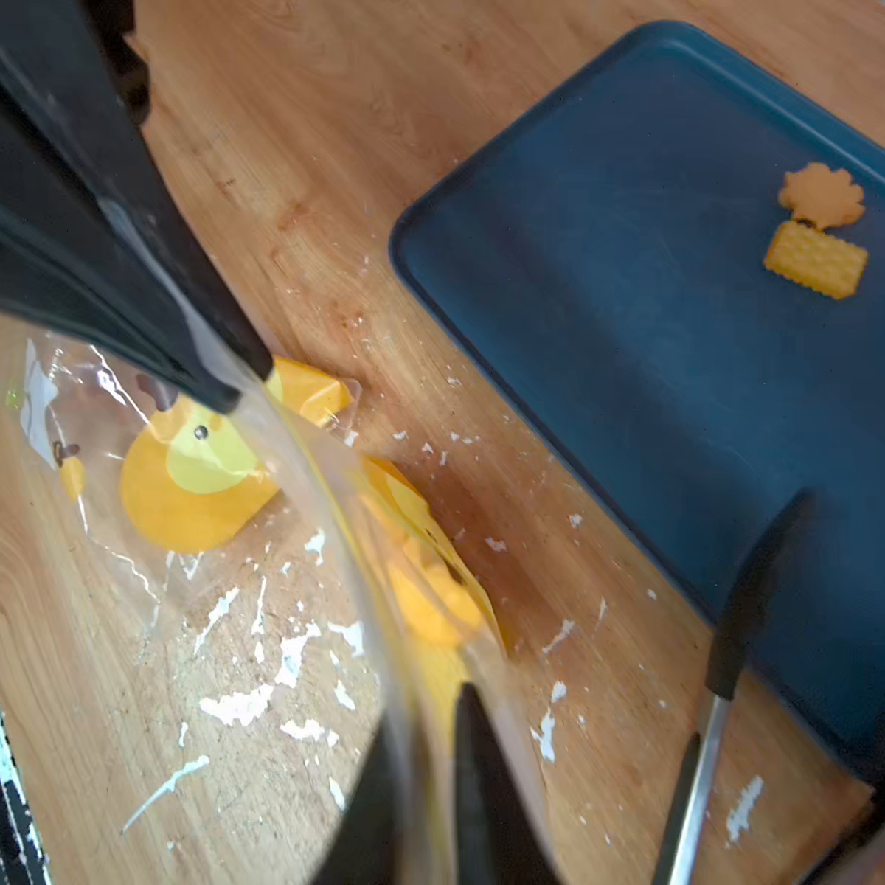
Is the strip of image to the left of the yellow rectangular cookie narrower than the strip to its right? -> no
If I flick the yellow rectangular cookie sideways toward whichever left-or-right border of the image is farthest, does it go right or left? -> left
